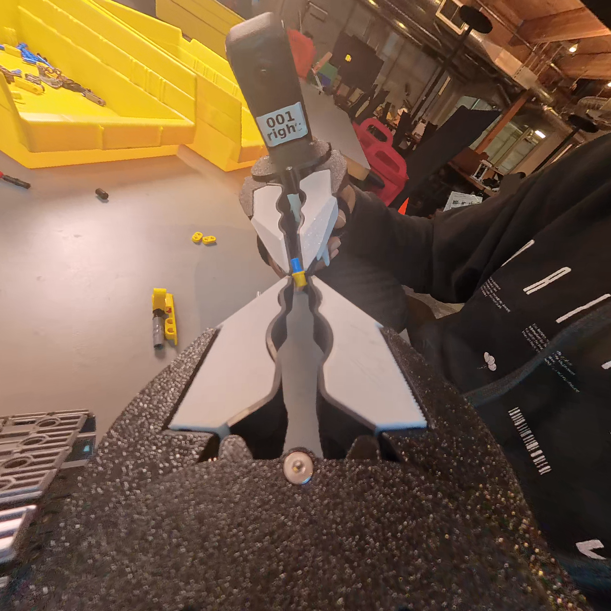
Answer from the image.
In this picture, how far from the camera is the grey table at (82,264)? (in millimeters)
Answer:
200 millimeters
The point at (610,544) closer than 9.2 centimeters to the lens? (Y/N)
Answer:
N
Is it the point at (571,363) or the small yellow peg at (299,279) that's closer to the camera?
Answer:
the small yellow peg at (299,279)
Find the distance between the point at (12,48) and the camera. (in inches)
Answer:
13.8 inches
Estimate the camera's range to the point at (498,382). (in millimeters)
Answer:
219 millimeters
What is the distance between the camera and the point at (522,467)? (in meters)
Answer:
0.182 meters
